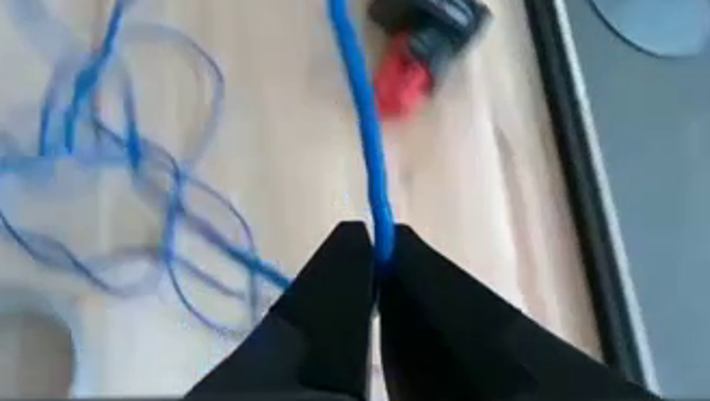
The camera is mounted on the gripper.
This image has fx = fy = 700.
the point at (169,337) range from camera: 17.4 inches
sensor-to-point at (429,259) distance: 3.5 inches
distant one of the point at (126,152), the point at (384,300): the point at (126,152)
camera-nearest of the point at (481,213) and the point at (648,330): the point at (481,213)
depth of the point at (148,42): 19.6 inches
